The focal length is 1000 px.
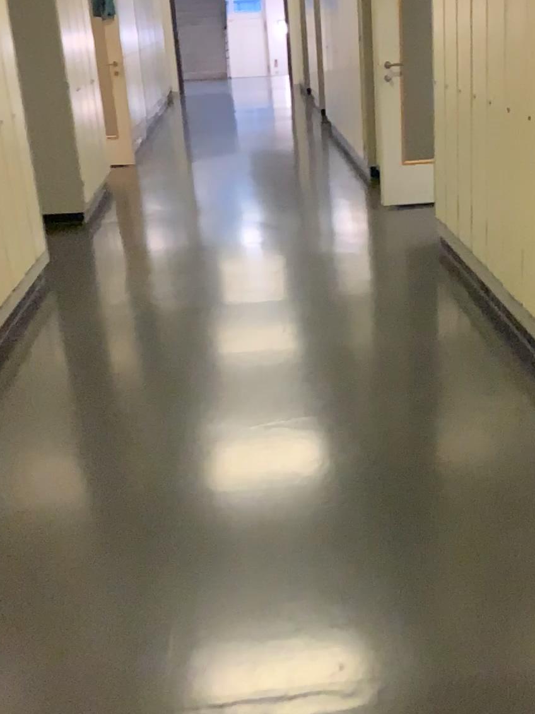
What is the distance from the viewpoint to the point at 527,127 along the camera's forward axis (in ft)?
12.7

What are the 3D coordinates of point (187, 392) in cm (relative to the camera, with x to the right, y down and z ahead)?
(-32, 14, 405)

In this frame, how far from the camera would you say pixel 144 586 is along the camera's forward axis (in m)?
2.71

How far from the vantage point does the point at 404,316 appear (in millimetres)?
4734

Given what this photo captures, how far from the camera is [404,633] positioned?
94.6 inches

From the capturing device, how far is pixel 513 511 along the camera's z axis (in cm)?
295

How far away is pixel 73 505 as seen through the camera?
3.21 metres

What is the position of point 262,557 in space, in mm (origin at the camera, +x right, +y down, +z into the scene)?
(-13, 562, 2797)

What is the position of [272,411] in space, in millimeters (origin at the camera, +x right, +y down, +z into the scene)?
(19, 206, 3795)

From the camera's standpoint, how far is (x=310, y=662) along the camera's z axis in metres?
2.33

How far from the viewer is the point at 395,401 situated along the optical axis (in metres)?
3.80

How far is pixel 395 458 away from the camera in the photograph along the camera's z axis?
3333 millimetres
